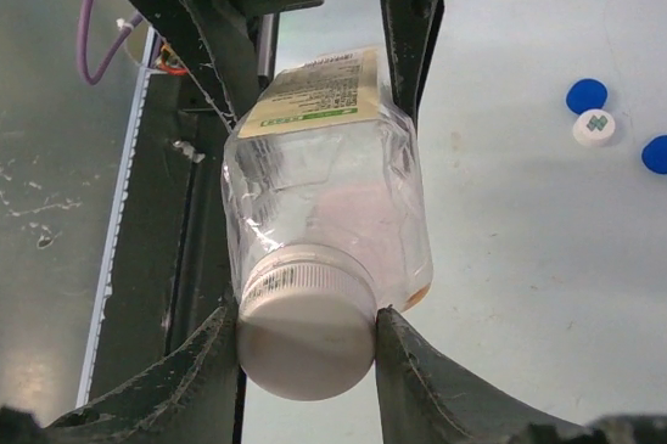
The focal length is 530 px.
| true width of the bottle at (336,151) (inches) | 2.8 |
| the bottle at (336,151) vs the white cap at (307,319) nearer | white cap |
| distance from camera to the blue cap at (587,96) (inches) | 17.3 |
